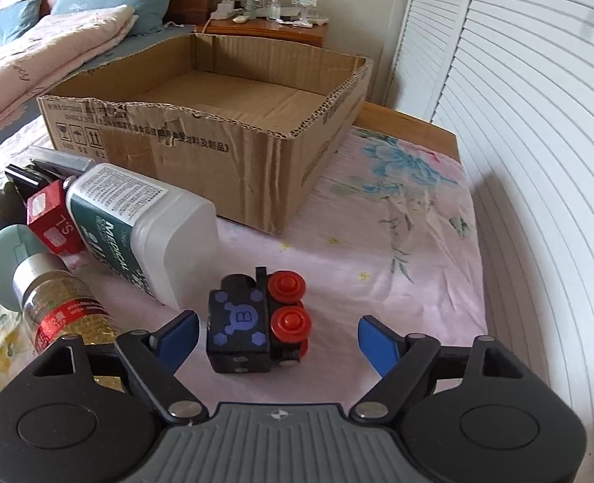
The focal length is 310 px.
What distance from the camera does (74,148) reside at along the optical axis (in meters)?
0.219

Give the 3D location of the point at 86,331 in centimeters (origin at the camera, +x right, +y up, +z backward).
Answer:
(-9.0, -3.9, -11.0)

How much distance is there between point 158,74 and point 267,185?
0.286 metres

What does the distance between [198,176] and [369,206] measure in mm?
134

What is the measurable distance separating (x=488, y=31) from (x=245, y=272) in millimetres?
585

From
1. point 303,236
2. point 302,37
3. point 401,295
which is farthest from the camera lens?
point 302,37

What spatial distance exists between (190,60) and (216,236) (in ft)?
1.124

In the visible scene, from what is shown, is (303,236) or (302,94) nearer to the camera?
(303,236)

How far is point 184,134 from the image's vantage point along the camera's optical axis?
0.172 m

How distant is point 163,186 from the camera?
5.73 inches

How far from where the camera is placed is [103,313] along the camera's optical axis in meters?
0.126

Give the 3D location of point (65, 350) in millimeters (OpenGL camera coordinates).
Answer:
(-66, -31, -69)

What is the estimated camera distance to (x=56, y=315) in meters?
0.109

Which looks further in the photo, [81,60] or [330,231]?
[81,60]

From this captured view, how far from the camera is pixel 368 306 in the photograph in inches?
7.22

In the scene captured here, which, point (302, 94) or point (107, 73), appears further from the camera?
point (302, 94)

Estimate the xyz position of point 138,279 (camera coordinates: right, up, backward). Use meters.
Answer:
(-0.086, -0.021, -0.156)

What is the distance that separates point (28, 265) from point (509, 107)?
1.839 ft

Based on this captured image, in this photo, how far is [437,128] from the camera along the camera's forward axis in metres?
0.384

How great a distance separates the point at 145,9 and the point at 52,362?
1.303m

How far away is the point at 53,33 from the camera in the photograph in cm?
67.6

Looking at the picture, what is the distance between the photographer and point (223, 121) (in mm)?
157

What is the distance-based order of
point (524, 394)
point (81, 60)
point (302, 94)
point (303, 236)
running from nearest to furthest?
1. point (524, 394)
2. point (303, 236)
3. point (302, 94)
4. point (81, 60)
